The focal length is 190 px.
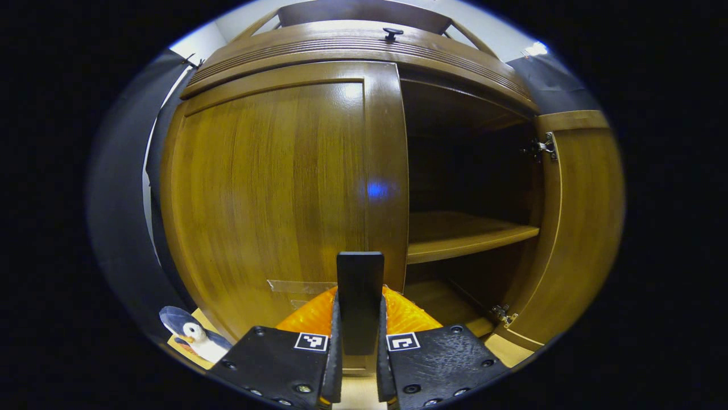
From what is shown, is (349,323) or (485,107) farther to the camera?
(485,107)

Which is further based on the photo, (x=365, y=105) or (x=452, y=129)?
(x=452, y=129)

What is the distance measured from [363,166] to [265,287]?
0.511 feet

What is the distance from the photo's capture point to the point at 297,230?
0.139 meters

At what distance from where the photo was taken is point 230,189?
12.8 cm

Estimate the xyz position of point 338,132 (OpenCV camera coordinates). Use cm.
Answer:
(-1.9, -6.7, 13.2)

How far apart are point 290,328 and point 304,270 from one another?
2.87 inches

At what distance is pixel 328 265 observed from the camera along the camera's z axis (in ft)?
0.474

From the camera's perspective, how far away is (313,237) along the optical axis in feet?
0.462

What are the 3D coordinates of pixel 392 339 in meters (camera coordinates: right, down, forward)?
(0.014, 0.068, 0.061)

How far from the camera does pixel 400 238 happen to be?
0.449 ft

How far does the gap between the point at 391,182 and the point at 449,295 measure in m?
0.498

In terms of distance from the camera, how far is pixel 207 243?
129mm

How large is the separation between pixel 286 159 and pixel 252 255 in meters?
0.101

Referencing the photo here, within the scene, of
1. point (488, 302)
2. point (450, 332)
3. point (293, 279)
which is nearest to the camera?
point (450, 332)

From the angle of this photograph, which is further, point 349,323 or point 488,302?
point 488,302

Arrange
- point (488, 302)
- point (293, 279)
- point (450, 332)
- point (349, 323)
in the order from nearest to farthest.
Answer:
point (450, 332) → point (349, 323) → point (293, 279) → point (488, 302)

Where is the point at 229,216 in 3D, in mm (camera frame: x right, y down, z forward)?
(-117, 9, 130)

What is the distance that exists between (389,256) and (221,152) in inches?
7.14

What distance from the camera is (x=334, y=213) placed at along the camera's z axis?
0.140 m

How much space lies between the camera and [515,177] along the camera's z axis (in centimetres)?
24.8

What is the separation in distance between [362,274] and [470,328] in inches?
15.89

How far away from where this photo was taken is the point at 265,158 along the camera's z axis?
0.129m
